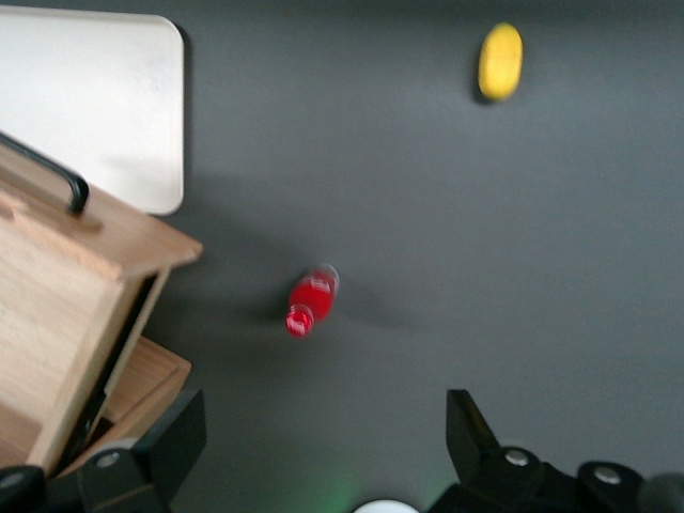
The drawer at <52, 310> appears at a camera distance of forty-two centimetres.
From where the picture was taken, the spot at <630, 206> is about fifty-nine centimetres away.
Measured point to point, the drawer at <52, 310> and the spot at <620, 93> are seventy-five centimetres apart.
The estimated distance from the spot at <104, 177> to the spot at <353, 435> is fifty-six centimetres.
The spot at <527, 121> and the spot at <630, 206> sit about twenty centimetres from each other.
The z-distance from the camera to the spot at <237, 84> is fifty-eight centimetres.
